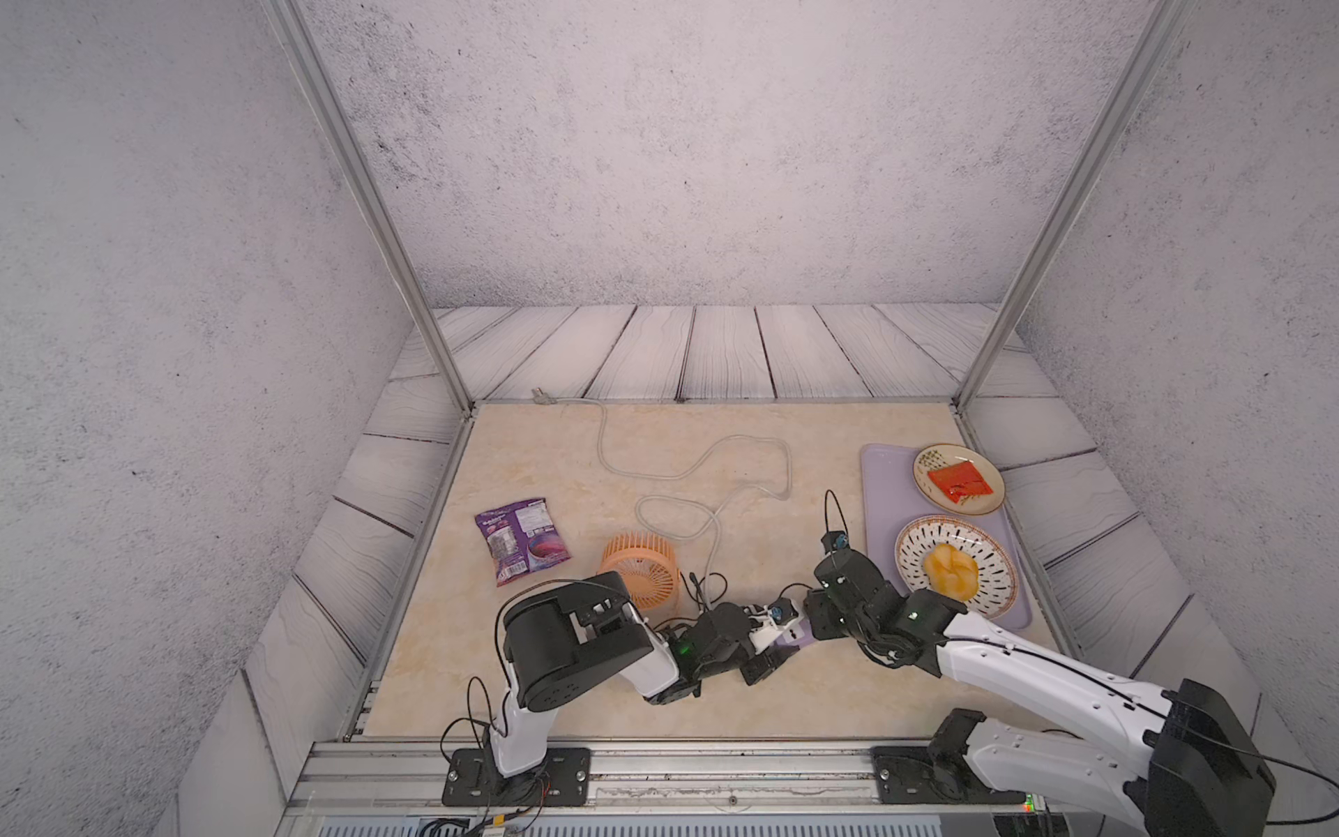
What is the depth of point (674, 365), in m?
1.186
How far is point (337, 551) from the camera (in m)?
0.820
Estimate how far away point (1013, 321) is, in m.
1.071
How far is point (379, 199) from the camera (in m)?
0.897
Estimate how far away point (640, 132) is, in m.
0.838
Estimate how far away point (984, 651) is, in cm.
52.7
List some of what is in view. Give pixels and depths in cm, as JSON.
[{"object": "purple snack bag", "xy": [524, 538], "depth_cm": 97.4}, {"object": "red food piece", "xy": [959, 480], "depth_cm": 105.9}, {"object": "grey power strip cord", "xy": [662, 511], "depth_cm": 104.5}, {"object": "plate with red food", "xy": [958, 480], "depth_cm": 105.9}]
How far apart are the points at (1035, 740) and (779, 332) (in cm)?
80.1
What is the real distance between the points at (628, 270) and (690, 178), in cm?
21.1
